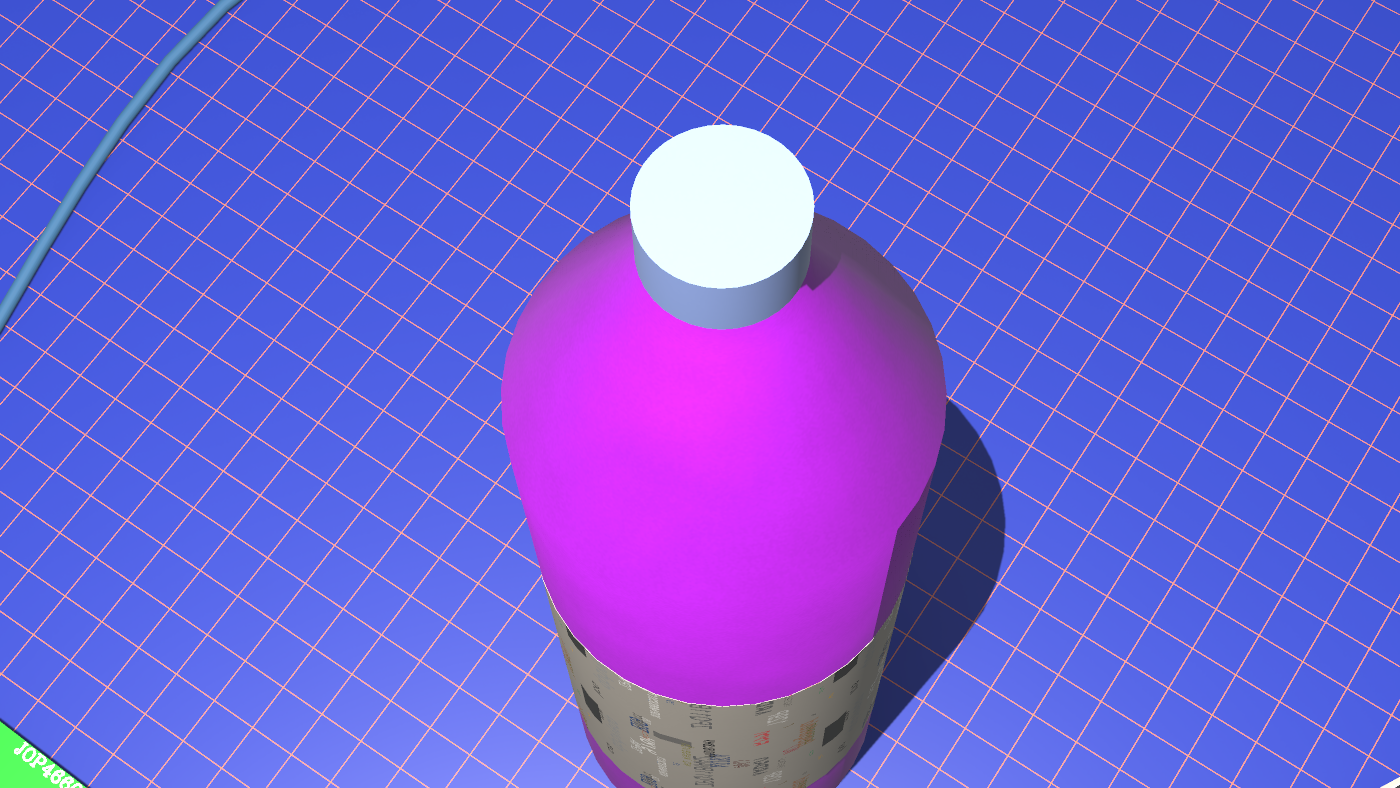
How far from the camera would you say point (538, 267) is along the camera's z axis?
2.234 ft

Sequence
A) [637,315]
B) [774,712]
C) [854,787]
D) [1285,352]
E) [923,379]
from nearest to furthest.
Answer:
[637,315] → [923,379] → [774,712] → [854,787] → [1285,352]

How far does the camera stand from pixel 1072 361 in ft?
2.183

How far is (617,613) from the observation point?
0.419 metres

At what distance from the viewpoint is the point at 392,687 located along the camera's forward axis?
24.70 inches

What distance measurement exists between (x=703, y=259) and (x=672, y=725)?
18.5cm

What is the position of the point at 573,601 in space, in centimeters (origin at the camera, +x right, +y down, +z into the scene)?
(-2.7, 4.4, 43.9)

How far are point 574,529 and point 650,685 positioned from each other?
7.8 centimetres

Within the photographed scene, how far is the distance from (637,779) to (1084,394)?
0.645 ft

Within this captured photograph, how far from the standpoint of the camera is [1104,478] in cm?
65.0

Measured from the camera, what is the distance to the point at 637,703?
0.484 metres

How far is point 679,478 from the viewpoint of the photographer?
375mm

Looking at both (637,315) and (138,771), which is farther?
(138,771)

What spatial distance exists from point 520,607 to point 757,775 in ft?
0.416

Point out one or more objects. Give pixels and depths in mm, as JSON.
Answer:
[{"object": "bottle", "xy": [724, 469], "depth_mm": 372}]

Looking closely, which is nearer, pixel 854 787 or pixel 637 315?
pixel 637 315

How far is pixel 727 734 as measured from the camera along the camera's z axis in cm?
49.1

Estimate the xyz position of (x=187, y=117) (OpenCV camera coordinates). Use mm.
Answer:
(-173, -93, 704)
